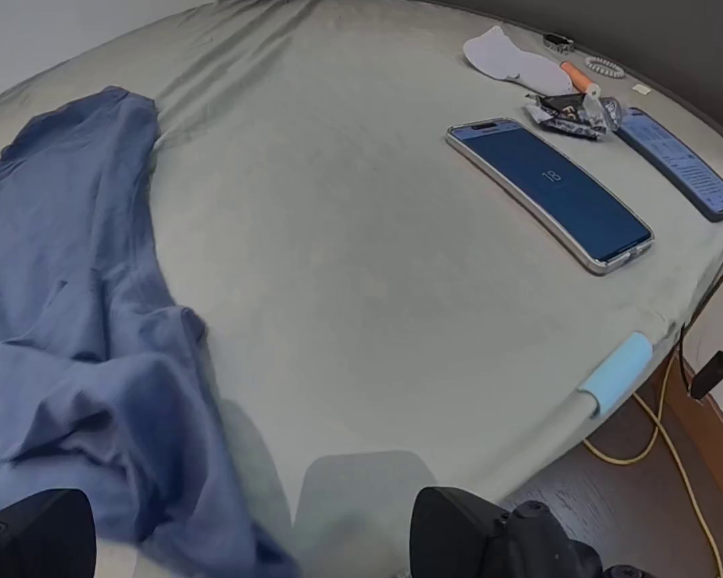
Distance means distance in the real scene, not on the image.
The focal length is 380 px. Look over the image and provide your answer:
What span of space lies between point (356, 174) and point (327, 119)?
92 mm

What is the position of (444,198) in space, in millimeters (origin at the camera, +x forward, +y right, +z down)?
(239, 53, -56)

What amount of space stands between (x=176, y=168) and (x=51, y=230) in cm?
11.7

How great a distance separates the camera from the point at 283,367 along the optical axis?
0.163 m

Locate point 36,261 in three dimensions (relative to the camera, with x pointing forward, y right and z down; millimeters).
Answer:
(211, -234, -26)

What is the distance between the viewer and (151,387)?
11.6 cm

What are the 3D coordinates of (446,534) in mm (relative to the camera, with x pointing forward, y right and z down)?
(85, 25, 61)

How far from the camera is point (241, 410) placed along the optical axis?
0.149 m

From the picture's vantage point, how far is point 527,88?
0.365 m

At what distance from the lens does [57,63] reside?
2.848 ft

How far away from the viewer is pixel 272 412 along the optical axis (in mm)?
149

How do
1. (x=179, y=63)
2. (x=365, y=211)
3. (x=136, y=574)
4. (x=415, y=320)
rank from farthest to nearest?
(x=179, y=63)
(x=365, y=211)
(x=415, y=320)
(x=136, y=574)

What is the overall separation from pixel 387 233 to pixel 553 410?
12.5 cm

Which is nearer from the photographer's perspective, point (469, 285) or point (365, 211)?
point (469, 285)

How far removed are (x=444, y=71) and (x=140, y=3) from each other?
120.7 cm

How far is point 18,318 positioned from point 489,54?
1.661ft

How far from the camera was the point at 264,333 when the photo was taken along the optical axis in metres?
0.174

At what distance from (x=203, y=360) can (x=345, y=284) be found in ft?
0.260

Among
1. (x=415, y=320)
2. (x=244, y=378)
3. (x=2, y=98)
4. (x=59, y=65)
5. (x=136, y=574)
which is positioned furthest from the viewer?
(x=59, y=65)

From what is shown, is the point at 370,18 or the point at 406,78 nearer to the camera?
the point at 406,78

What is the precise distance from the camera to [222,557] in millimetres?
97

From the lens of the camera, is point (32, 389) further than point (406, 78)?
No

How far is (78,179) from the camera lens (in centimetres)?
27.6
